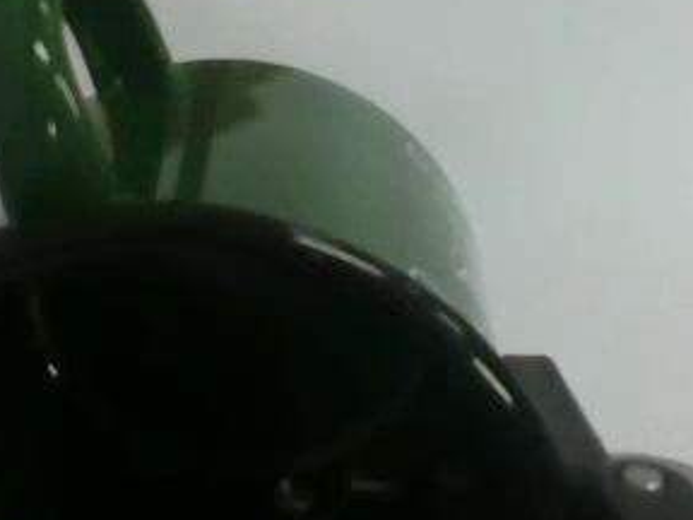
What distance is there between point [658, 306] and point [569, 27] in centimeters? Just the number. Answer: 8.6
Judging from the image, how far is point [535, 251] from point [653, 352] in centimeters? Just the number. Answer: 4.2
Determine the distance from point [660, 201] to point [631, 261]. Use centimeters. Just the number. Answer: 2.0
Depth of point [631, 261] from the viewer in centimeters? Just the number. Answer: 41.5
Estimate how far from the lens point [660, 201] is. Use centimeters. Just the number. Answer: 42.0
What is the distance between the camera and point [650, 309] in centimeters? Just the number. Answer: 41.1
